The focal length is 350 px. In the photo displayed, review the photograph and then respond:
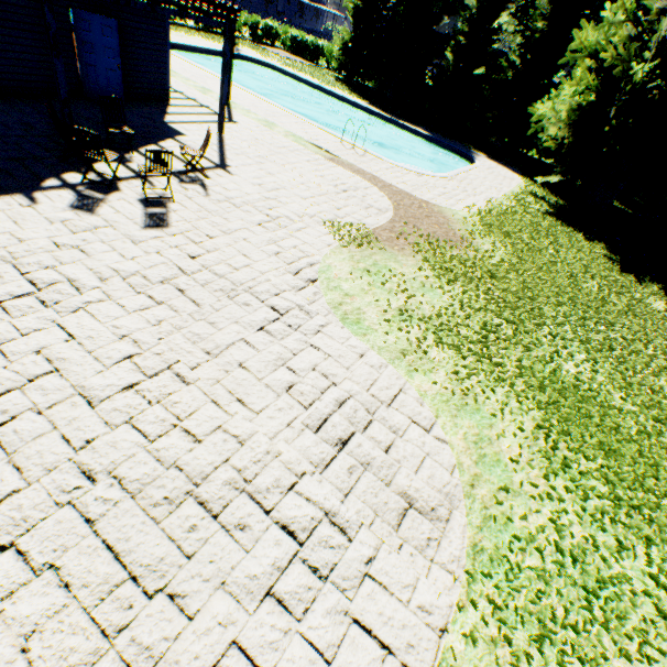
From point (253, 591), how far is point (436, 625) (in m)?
1.81

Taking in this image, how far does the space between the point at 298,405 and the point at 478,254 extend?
27.0 ft

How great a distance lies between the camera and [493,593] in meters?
3.87

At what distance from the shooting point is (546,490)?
4959 millimetres

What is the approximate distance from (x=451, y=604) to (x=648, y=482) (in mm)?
4284

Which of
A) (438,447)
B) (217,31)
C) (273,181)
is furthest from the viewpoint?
(217,31)

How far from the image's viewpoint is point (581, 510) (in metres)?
4.98

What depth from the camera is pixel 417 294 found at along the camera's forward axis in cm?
795

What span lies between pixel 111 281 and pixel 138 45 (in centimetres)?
1074

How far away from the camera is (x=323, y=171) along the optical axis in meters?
12.2

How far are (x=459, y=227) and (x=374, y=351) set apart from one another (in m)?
7.85

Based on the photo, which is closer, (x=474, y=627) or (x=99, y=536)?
(x=99, y=536)

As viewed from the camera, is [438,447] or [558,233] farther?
[558,233]

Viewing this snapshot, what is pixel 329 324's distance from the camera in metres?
6.32

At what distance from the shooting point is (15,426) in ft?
12.0

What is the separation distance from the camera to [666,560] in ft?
15.6

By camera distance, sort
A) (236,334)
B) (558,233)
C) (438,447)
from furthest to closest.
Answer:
(558,233) > (236,334) > (438,447)

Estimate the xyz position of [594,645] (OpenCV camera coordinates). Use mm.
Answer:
(2709, 3230, 3761)

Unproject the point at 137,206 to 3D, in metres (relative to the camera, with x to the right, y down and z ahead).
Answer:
(-4.15, -2.69, 7.31)

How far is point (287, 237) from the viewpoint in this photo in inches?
322

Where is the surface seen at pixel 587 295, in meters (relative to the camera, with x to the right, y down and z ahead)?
(7.50, -1.14, 10.51)

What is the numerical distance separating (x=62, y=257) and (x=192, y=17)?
811cm

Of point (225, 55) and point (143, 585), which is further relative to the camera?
point (225, 55)
